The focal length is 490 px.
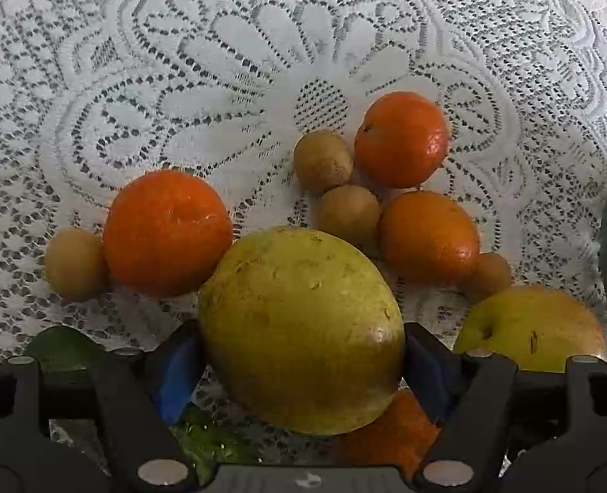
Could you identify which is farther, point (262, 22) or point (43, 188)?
point (262, 22)

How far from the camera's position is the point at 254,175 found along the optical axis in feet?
0.697

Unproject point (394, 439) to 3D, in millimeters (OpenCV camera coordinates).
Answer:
(32, 69, 162)

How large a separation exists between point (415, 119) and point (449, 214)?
0.043 metres

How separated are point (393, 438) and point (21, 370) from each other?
0.411 feet

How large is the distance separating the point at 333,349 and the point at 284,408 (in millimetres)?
23

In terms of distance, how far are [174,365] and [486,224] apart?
18.4 cm

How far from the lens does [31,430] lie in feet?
0.218

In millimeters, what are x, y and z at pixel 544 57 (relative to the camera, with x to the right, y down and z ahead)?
(174, -134, 300)

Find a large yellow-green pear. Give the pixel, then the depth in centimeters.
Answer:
(300, 328), 12.0 centimeters

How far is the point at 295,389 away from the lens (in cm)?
12.3

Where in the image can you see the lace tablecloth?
(108, 41)

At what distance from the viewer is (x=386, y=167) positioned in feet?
0.665

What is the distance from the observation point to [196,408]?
156 mm

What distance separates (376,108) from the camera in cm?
20.4

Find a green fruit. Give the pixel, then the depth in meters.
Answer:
(64, 347), 0.148 meters

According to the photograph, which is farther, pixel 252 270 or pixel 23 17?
pixel 23 17

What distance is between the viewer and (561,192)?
264mm

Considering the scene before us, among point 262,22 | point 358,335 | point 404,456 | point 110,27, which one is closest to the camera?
point 358,335

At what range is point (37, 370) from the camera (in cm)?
8.6
